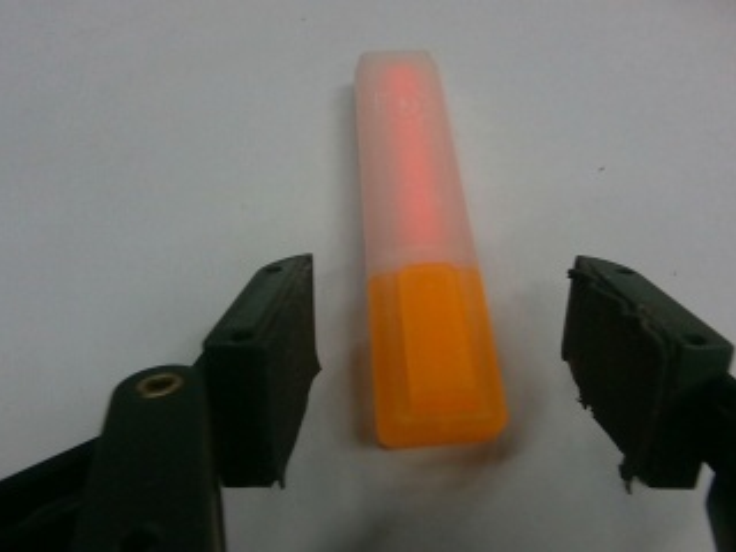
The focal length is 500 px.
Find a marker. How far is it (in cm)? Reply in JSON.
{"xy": [440, 408], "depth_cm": 9.7}
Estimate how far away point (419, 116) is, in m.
0.140
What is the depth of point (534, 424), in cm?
11.1
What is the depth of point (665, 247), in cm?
13.5
